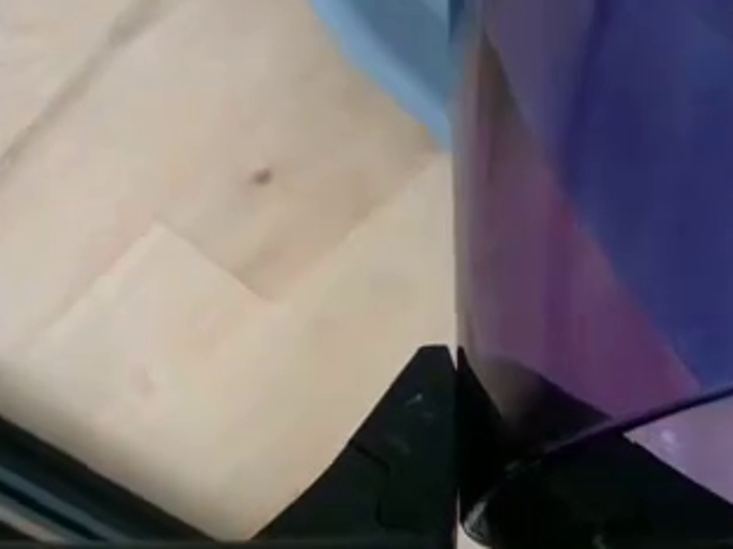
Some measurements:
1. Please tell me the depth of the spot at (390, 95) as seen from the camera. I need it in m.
Roughly 0.224 metres.
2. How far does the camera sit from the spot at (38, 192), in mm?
Somewhere near 244 millimetres.
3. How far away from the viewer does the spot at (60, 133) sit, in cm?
It's roughly 23.2 centimetres from the lens.
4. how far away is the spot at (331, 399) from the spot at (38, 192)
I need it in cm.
Estimated: 12.7 centimetres.
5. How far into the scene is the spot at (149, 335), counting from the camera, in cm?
Close to 27.7 centimetres.
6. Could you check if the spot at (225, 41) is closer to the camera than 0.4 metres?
Yes
